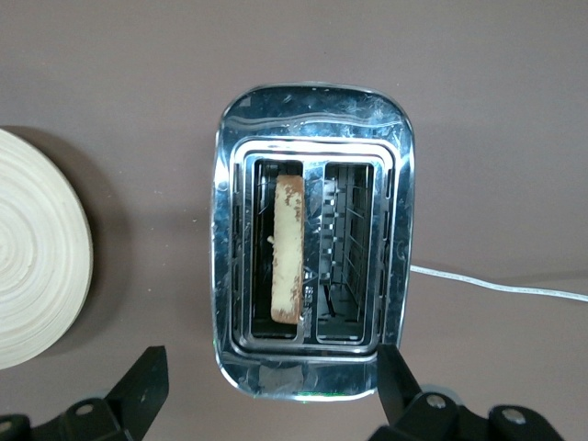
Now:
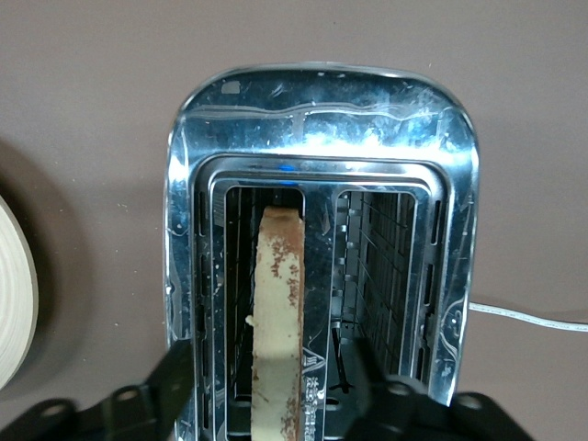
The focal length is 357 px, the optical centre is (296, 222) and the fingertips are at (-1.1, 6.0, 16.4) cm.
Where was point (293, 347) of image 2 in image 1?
[298, 245]
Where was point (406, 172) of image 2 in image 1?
[368, 150]
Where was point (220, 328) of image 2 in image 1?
[248, 254]
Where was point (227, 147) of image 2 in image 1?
[255, 134]
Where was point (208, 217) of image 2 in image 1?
[241, 179]
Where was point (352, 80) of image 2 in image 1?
[333, 92]
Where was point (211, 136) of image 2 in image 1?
[245, 127]
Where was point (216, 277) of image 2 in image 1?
[246, 219]
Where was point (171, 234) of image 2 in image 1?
[217, 190]
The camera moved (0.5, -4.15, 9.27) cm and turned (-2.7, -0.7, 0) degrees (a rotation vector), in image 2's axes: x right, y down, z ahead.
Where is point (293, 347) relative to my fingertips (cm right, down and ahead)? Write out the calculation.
Match in image 1: (298, 245)
Lens distortion: small
With the camera's turn undone = (298, 245) rotated by (2.7, 0.7, 0) degrees = (302, 228)
Shift in y = 228 − 347 = -119 px
Pixels from centre = 228 − 222 = 6 px
Depth = (focal length × move down − pixels from centre × move ahead) ÷ shift = (357 × (-4.15) − 6 × 9.27) ÷ (-119) = (-1481.55 − 55.62) ÷ (-119) = -1537.17 ÷ (-119) = 12.9 cm
Right of the camera = (x − centre x) × depth ÷ focal length = (293 − 296) × 12.9 ÷ 357 = -0.1 cm
Down from the camera = (y − centre y) × depth ÷ focal length = (347 − 222) × 12.9 ÷ 357 = 4.5 cm
From the fingertips = (right, down, depth) − fingertips = (-0.1, 4.5, 12.9) − (-1.1, 6.0, 16.4) = (1.0, -1.5, -3.5) cm
Would the fingertips close on that exact spot? maybe
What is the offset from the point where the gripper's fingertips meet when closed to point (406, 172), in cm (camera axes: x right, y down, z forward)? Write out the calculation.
Match in image 1: (368, 150)
Lens distortion: small
With the camera's turn undone = (368, 150) rotated by (2.7, 0.7, 0) degrees = (373, 132)
Shift in y = 132 − 172 = -40 px
Pixels from centre = 132 − 222 = -90 px
Depth = (focal length × move down − pixels from centre × move ahead) ÷ shift = (357 × (-4.15) − (-90) × 9.27) ÷ (-40) = (-1481.55 − (-834.3)) ÷ (-40) = -647.25 ÷ (-40) = 16.2 cm
Right of the camera = (x − centre x) × depth ÷ focal length = (406 − 296) × 16.2 ÷ 357 = 5.0 cm
Down from the camera = (y − centre y) × depth ÷ focal length = (172 − 222) × 16.2 ÷ 357 = -2.3 cm
From the fingertips = (right, down, depth) − fingertips = (5.0, -2.3, 16.2) − (-1.1, 6.0, 16.4) = (6.1, -8.3, -0.2) cm
Would the fingertips close on that exact spot? no
